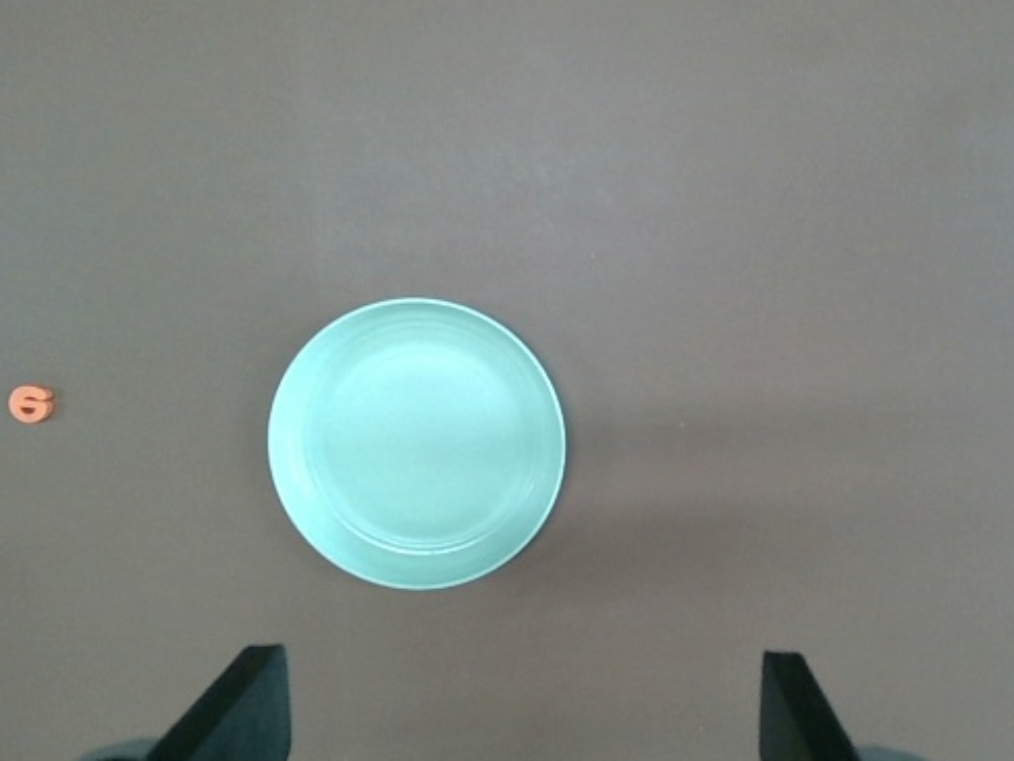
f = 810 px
Question: With the gripper opened to 30 centimeters, will the blue plate fit between the fingers? Answer yes or no.
Answer: Yes.

